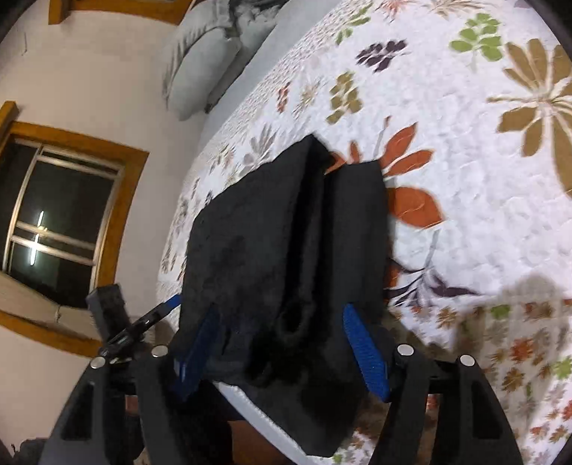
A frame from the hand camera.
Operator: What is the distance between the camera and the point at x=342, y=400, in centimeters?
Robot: 12.1 cm
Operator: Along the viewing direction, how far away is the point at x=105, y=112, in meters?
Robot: 1.319 m
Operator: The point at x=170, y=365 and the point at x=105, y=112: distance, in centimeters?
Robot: 225.4 cm
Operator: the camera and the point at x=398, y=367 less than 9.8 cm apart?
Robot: Yes
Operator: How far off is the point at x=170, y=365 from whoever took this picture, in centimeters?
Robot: 6.8 cm
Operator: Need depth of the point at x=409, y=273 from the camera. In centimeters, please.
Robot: 12.8 cm
